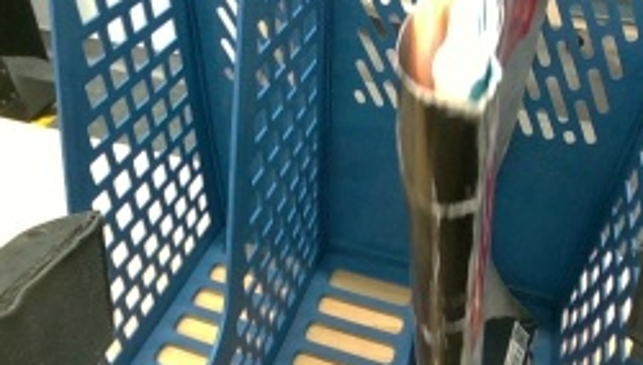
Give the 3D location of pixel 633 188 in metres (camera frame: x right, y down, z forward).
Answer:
(0.149, 0.003, 0.265)

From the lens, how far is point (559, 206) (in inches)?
12.56

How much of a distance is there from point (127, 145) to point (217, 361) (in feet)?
0.399

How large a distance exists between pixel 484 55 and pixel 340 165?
0.942 ft

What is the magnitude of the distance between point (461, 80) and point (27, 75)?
1891 mm

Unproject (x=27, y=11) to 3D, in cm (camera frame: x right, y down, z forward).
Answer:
(-80.3, -46.7, 152.4)

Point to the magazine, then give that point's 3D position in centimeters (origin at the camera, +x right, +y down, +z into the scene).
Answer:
[477, 80], at (1.8, -1.2, 6.6)

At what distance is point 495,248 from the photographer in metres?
0.355

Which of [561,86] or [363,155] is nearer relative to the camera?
[561,86]

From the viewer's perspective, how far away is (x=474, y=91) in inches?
2.58

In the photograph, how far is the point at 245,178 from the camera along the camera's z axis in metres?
0.237

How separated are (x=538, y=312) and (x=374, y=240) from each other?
0.118m

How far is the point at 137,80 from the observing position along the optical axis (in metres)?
0.286

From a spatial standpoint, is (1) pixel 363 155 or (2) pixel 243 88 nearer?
(2) pixel 243 88

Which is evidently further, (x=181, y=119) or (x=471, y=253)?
(x=181, y=119)

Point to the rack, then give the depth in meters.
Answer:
(124, 80), 0.278 meters

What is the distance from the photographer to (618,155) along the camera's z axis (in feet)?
0.937

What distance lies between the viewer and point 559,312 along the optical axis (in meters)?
0.355

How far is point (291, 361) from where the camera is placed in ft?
1.120
